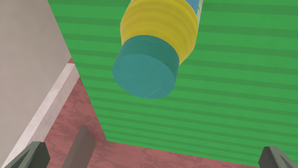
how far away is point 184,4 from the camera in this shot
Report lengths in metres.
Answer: 0.126
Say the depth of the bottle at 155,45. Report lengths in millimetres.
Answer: 109
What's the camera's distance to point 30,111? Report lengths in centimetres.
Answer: 46.7
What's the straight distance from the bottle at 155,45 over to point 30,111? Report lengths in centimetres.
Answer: 42.7
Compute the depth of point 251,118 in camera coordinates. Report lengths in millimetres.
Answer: 282
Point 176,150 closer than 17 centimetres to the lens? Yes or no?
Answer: no
